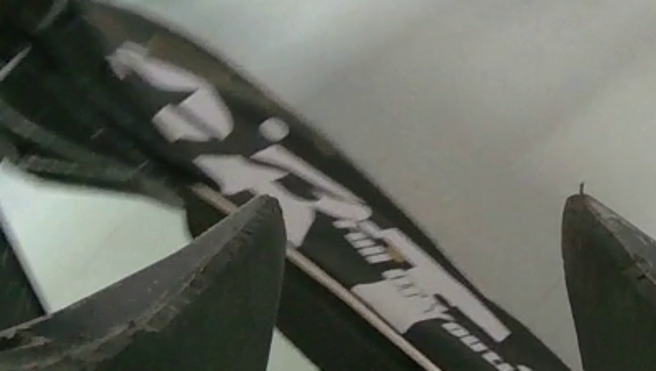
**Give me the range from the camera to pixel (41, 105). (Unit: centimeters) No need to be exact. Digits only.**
28

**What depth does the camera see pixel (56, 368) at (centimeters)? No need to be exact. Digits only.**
7

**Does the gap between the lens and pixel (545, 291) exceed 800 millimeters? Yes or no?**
no

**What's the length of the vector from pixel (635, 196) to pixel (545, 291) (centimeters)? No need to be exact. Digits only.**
9

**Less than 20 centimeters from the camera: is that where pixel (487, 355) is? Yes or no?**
no

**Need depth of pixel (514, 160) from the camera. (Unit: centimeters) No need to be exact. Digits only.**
47

